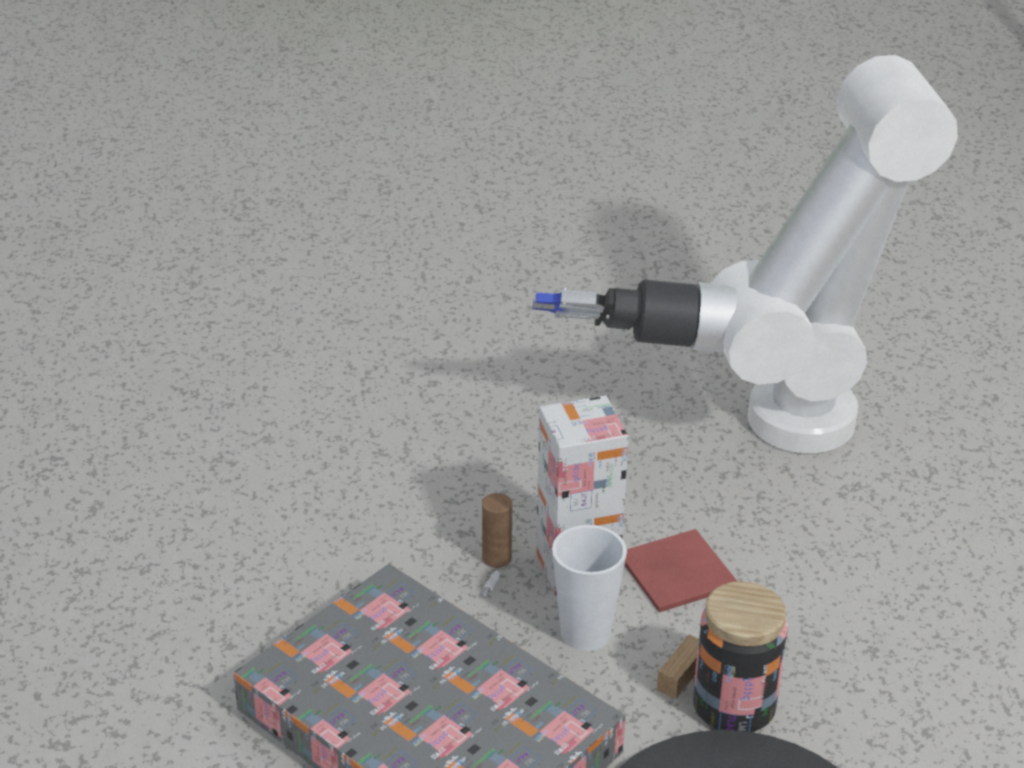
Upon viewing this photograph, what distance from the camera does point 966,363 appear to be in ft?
6.955

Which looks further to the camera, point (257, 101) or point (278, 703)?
point (257, 101)

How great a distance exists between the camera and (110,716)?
1.644 metres

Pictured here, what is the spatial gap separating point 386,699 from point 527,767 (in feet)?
0.498

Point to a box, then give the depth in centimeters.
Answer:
(419, 690), 160.4 centimeters

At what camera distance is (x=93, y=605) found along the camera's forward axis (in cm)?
176.6

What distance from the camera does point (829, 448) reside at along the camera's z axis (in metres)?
1.972

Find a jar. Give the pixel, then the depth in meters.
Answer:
(740, 657), 1.566 meters

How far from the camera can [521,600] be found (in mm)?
1776

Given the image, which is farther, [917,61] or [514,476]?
[917,61]

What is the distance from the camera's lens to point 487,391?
2066mm

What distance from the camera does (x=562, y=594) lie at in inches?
66.25

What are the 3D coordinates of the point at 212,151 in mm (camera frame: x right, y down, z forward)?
(-437, -339, 2537)

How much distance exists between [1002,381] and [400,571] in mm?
809

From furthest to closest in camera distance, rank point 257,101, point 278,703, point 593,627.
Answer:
1. point 257,101
2. point 593,627
3. point 278,703

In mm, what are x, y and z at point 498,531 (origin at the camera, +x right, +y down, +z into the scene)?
(-14, 151, 1785)

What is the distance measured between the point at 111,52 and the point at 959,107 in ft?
4.406

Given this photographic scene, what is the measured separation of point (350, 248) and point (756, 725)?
969 mm

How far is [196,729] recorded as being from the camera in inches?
64.23
